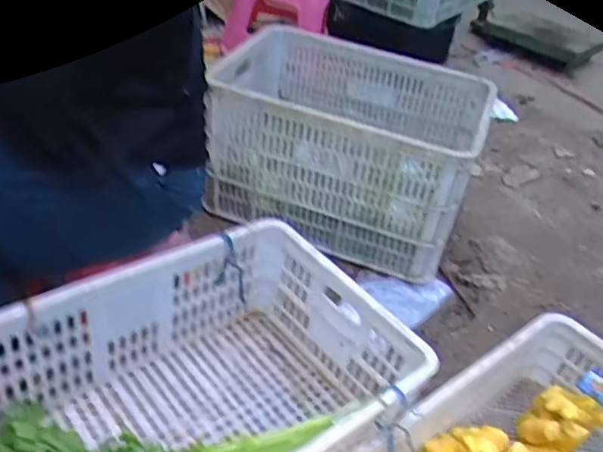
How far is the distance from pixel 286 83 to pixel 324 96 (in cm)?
11.2

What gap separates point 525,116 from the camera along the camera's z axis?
2.187 meters

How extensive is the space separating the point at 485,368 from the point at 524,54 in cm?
195.8

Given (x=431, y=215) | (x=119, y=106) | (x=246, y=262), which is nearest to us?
(x=119, y=106)

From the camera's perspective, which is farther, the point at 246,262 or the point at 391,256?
the point at 391,256

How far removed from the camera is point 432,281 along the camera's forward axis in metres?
1.365

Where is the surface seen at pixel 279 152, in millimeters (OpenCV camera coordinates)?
(-49, -162, 1320)

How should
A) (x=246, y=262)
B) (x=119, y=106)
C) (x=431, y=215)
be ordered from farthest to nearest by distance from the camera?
(x=431, y=215) → (x=246, y=262) → (x=119, y=106)

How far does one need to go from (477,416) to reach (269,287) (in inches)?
17.46

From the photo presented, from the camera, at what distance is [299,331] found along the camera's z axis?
1.135 m

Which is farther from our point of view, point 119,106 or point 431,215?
point 431,215

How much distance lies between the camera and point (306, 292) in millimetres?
1093

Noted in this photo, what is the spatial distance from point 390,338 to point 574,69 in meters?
1.999

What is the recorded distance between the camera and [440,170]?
1.194 metres

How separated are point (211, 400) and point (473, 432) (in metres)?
0.436

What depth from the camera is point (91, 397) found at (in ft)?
3.238

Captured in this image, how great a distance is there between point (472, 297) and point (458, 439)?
48.5cm

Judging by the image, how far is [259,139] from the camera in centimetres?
132.0

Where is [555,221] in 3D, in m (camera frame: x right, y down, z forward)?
(0.693, -0.011, 1.623)

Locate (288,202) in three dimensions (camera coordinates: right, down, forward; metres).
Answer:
(-0.030, -0.054, 1.378)

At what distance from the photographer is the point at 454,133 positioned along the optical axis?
61.11 inches

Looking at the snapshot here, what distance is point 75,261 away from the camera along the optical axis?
100.3 centimetres
